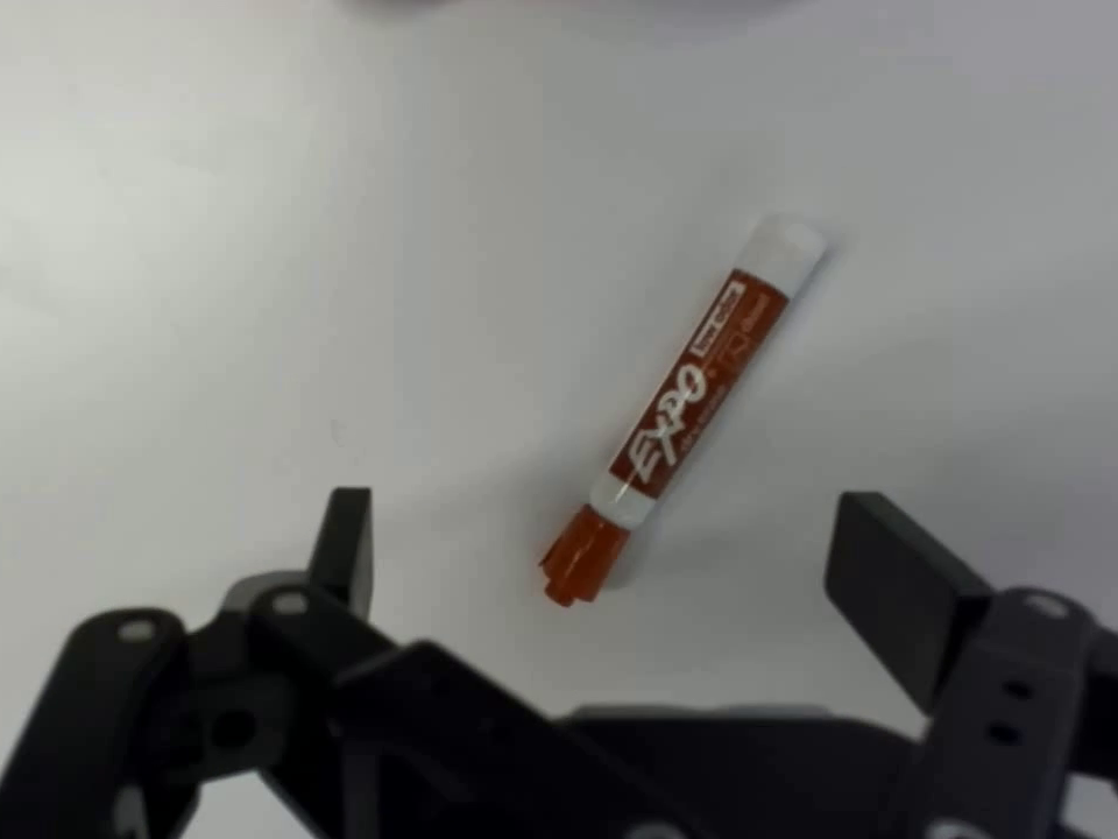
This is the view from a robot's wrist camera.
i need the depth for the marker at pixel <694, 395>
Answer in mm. 235
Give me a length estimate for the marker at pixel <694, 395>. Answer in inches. 5.0
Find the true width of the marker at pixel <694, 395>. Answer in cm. 1.7
